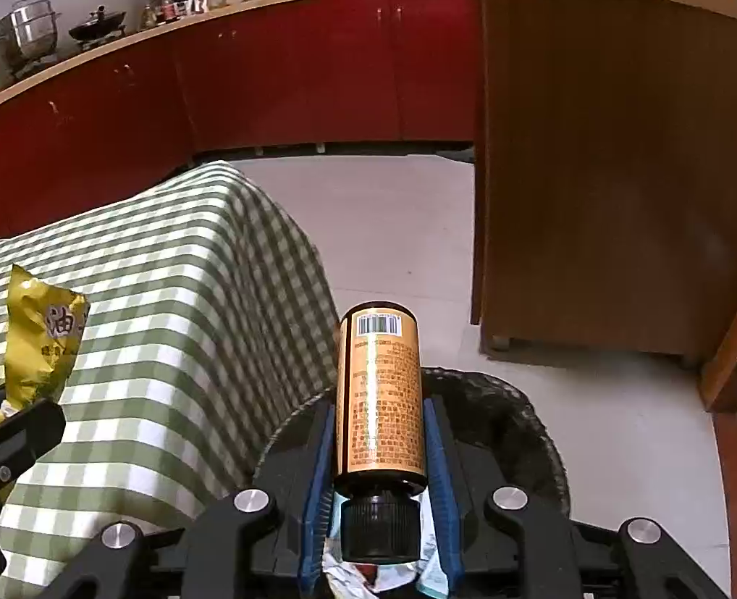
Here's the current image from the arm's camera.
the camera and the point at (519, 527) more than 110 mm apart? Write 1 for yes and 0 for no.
0
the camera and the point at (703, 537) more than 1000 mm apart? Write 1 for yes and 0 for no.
0
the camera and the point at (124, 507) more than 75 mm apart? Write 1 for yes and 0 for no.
1
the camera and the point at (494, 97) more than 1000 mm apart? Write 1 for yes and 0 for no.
0
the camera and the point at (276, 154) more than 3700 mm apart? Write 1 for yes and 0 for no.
0
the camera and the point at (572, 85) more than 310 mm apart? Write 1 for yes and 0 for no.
1
